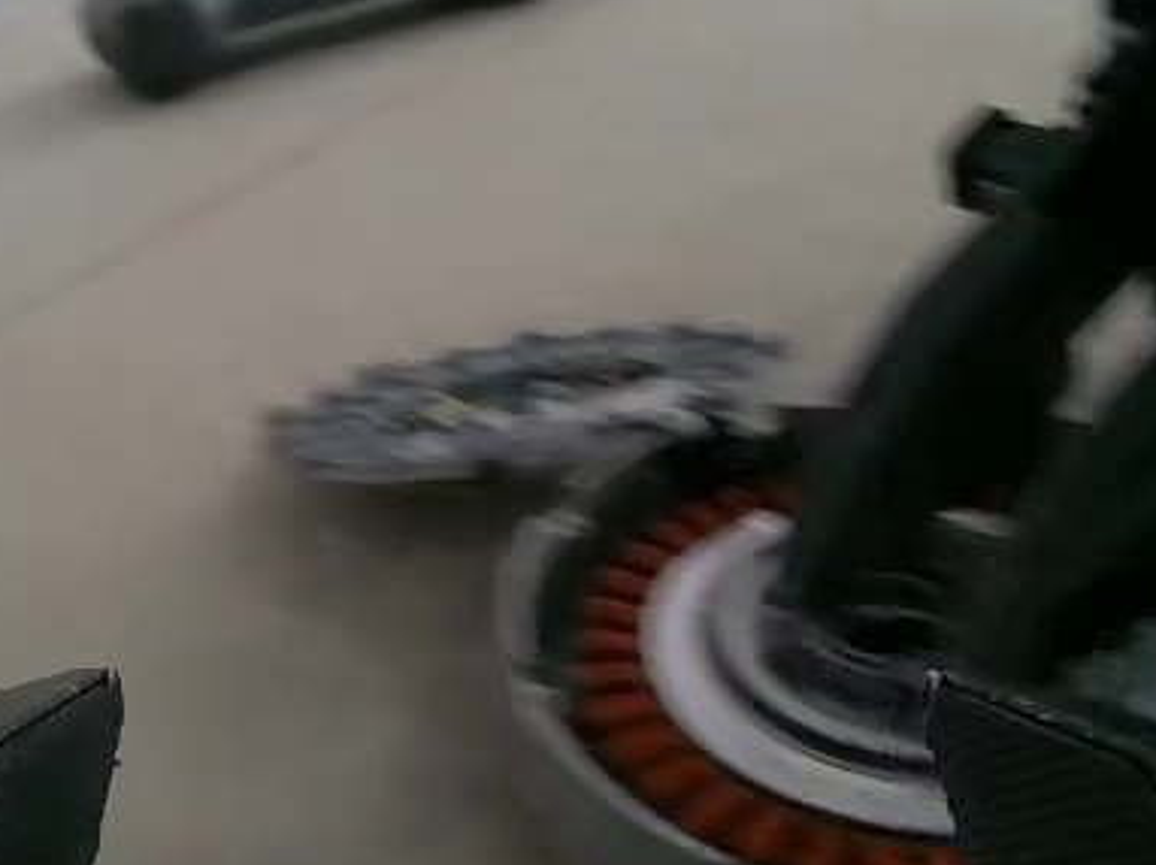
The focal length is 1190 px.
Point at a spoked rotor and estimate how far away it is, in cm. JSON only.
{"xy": [525, 400], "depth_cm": 21.1}
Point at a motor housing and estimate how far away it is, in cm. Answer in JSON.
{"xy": [718, 784], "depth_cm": 12.6}
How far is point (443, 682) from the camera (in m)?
0.172
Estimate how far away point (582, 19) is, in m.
0.477
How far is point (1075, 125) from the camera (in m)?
0.148
